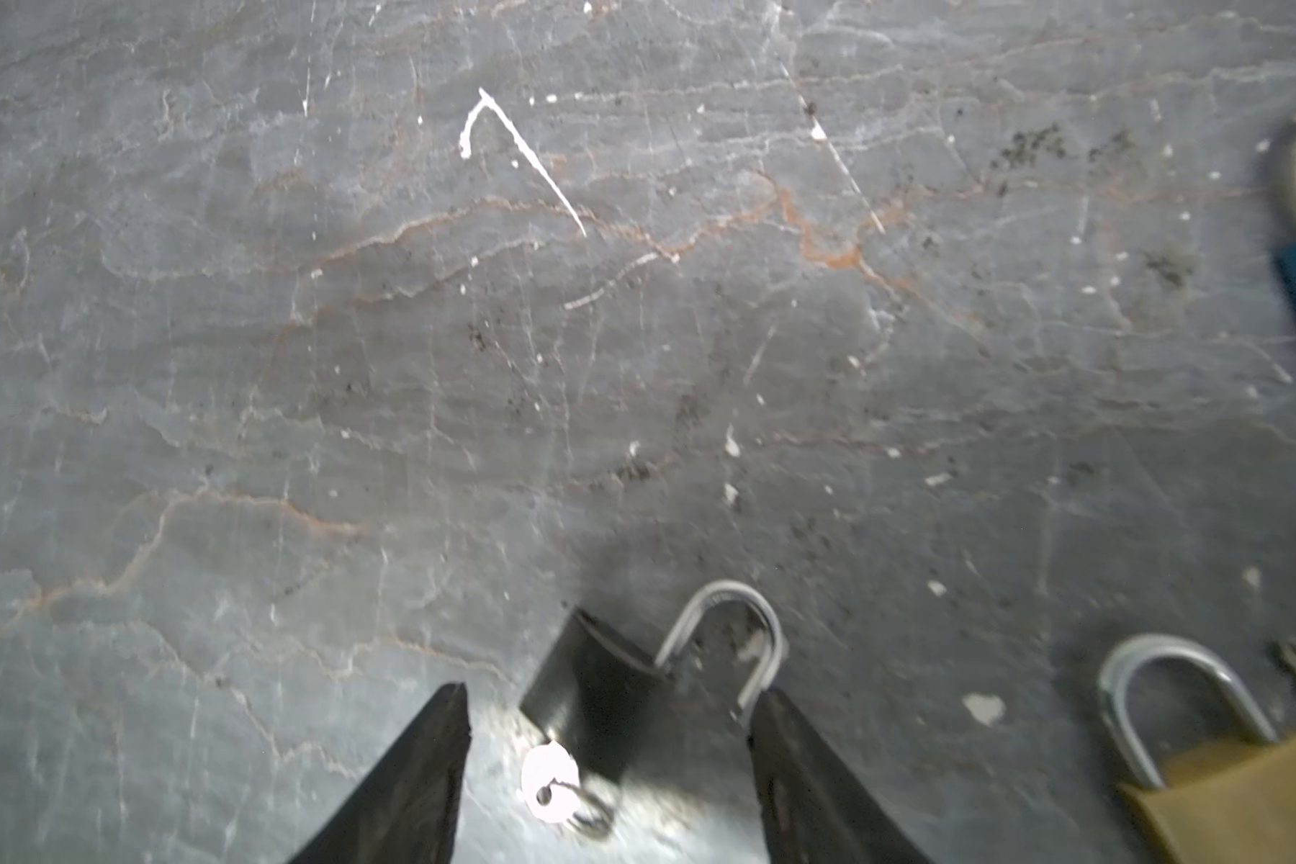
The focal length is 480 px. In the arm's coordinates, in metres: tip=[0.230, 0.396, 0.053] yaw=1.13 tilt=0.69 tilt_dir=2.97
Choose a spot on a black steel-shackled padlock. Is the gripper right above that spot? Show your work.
Black steel-shackled padlock: at (592, 703)
Going straight down, the gripper lands at: (629, 669)
Offset right in the image ≈ -0.010 m
Offset up in the image ≈ -0.008 m
Image right, in the arm's axes = (cos(yaw), sin(yaw)) = (cos(1.13), sin(1.13)) = (0.427, 0.904)
Image up, in the arm's axes = (-sin(yaw), cos(yaw)) = (-0.904, 0.427)
Move = offset right × image right + offset up × image up = -0.010 × (0.427, 0.904) + (-0.008) × (-0.904, 0.427) = (0.003, -0.012) m
New position = tip + move = (0.230, 0.396) + (0.003, -0.012) = (0.233, 0.384) m
Distance to move = √(0.003² + (-0.012)²) = 0.012 m
Lined up (within 0.02 m)? 0.012 < 0.02, so yes
